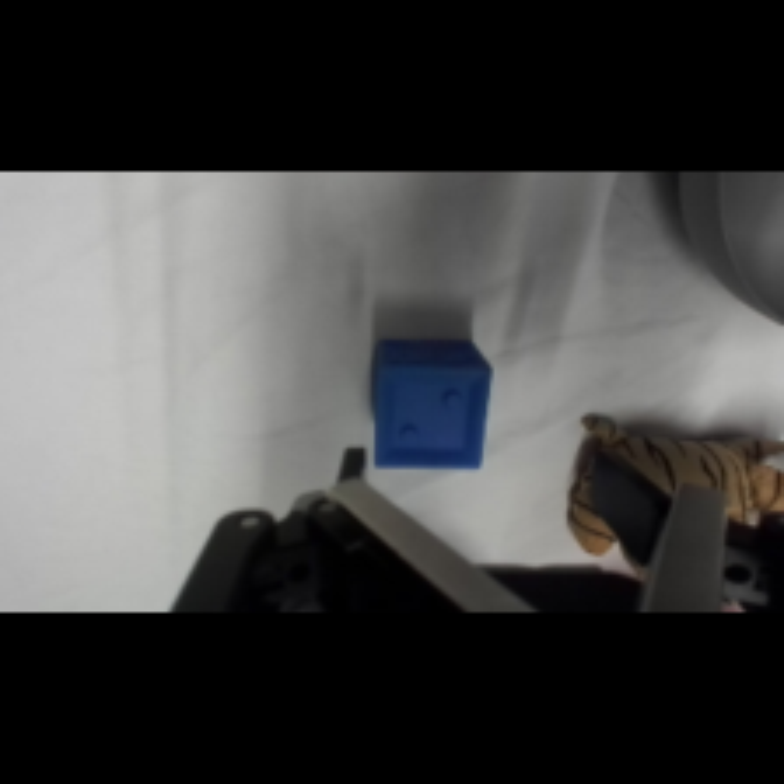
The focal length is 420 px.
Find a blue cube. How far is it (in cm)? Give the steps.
Pixel: (432, 397)
Endpoints: (376, 404), (488, 404)
Apparent size = 488 - 376 = 112 px
Physical size: about 5.5 cm
Distance from the camera = focal length * physical size / apparent size = 420 * 5.5 / 112 = 20.6 cm
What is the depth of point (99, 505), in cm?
27.8
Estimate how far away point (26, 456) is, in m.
0.26
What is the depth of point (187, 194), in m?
0.21
